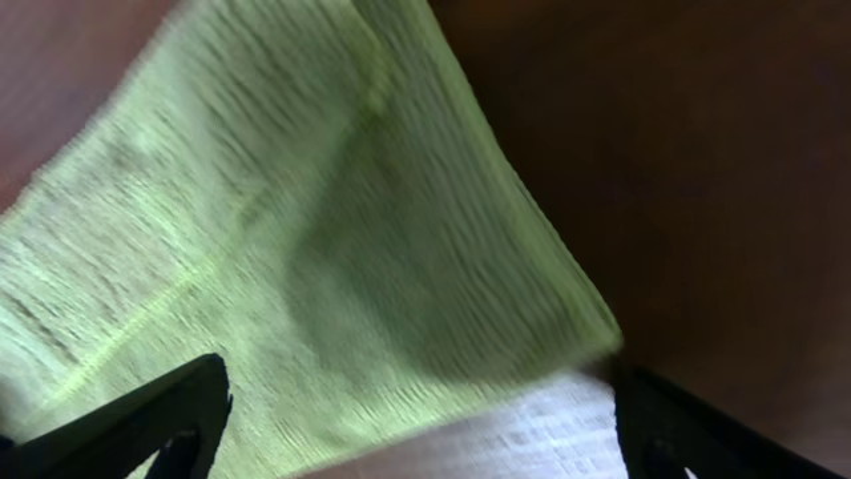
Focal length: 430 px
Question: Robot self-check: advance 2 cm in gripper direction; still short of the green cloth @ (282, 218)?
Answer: Yes

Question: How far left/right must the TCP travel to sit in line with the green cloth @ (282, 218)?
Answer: Estimate: 3.9 cm to the left.

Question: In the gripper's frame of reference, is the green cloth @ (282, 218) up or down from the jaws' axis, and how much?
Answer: Move 2.6 cm up.

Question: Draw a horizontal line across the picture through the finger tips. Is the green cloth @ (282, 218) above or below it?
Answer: In the picture, the green cloth @ (282, 218) is above the finger tips.

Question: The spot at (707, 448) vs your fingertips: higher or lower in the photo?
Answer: The spot at (707, 448) is lower in the photo.

